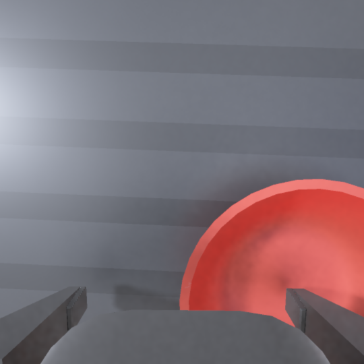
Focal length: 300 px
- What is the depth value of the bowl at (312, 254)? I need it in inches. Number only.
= 4.4
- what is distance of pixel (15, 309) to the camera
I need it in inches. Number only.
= 4.8
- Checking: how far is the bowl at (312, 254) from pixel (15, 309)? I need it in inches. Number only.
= 4.8
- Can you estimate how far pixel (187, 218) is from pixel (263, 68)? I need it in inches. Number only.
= 2.5
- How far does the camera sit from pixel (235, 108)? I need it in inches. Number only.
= 4.4
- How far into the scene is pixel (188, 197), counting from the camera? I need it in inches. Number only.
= 4.6
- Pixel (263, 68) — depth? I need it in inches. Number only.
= 4.4
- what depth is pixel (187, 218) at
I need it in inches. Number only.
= 4.6
